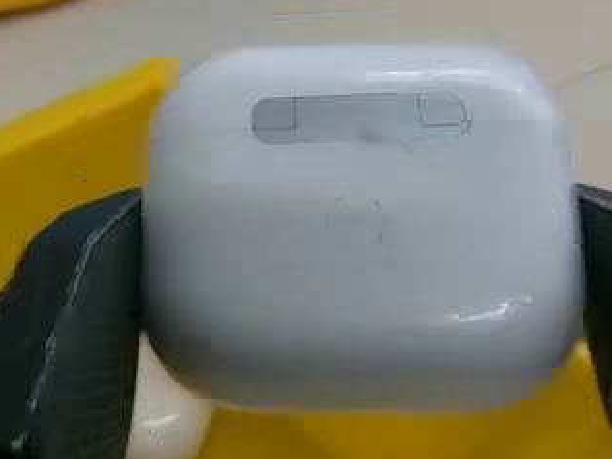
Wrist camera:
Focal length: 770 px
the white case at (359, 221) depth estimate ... 8.4 centimeters
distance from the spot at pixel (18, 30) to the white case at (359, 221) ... 32.7 centimeters
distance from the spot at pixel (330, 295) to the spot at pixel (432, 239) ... 1.3 centimeters
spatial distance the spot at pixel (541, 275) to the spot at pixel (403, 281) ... 1.5 centimeters
